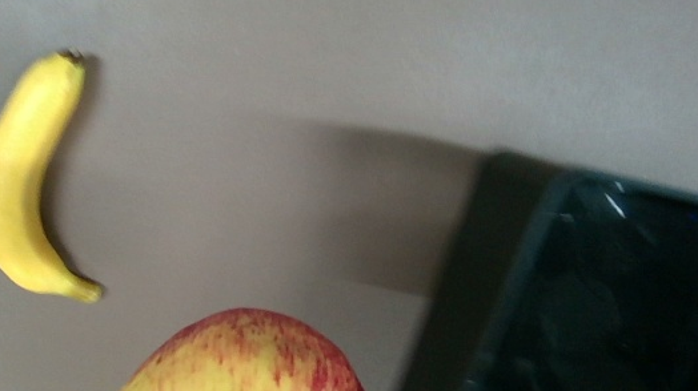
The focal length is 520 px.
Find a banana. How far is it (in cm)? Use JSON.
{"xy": [31, 123], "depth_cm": 35.2}
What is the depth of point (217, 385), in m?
0.112
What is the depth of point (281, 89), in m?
0.379
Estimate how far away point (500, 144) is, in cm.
39.2
